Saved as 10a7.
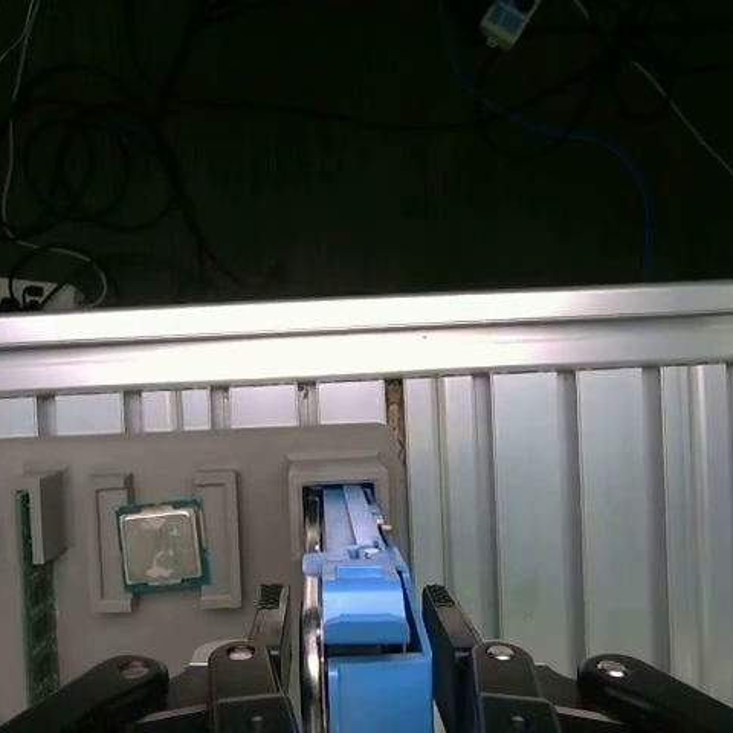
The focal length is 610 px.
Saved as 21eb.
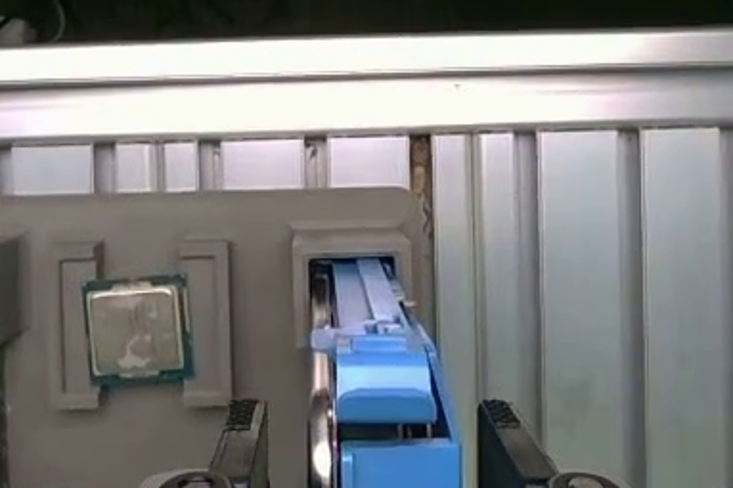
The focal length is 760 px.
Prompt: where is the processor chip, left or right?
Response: Left.

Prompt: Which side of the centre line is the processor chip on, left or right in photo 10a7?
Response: Left.

